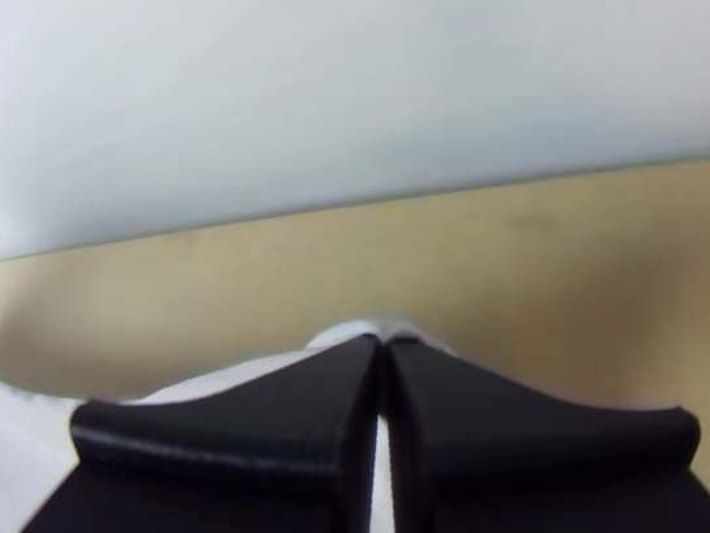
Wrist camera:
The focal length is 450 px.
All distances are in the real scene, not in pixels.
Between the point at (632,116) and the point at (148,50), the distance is 38cm.
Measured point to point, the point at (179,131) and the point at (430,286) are 24cm apart.
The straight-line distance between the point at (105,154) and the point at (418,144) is 29cm.
